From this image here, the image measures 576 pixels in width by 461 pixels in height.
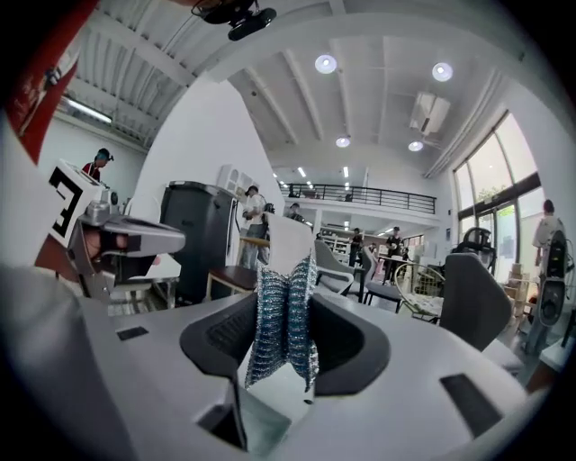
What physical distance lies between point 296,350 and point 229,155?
297.9cm

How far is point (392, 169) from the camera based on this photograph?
178.72 inches

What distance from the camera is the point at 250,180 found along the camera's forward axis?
9.373 feet

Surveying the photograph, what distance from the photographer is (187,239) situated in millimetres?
895

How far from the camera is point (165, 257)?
24.03 inches

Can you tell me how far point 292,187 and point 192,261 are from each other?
6.519m

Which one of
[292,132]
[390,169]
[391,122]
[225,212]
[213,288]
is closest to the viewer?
[213,288]

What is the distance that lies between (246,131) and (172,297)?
3.308 m

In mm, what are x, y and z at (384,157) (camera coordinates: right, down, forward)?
(4020, -3035, 4649)

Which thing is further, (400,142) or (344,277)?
(400,142)

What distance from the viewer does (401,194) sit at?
14.407 ft

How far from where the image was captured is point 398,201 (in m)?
4.454

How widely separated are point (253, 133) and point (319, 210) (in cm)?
398.9

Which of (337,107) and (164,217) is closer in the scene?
(164,217)

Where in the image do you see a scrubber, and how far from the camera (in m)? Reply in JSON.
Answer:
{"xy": [280, 338], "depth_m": 0.079}

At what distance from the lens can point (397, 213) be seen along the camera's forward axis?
4434 mm

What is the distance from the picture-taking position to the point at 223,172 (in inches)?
90.72

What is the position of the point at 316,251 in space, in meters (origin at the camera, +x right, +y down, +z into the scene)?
(0.220, 0.181, 1.078)
